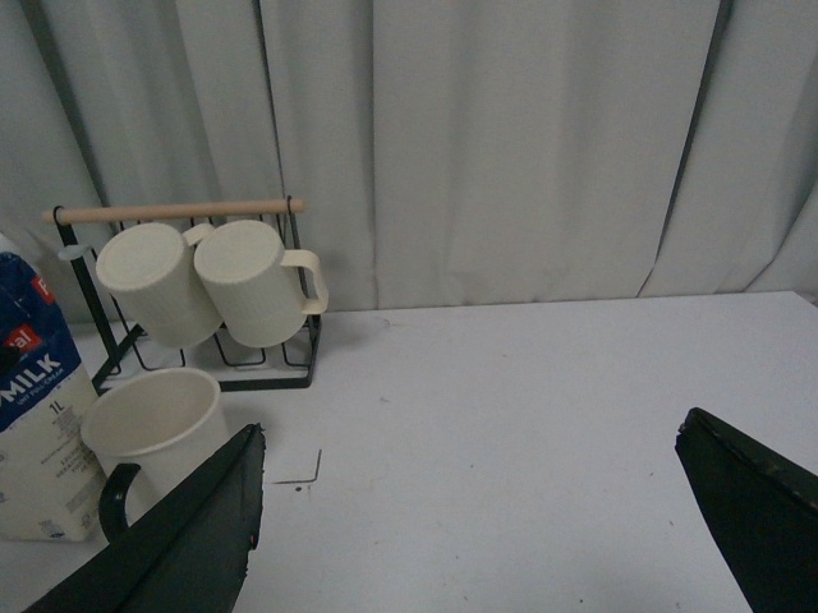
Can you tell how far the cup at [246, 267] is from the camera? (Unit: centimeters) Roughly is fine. It's 43 centimeters away.
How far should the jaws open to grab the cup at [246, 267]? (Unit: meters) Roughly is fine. Something like 0.09 meters.
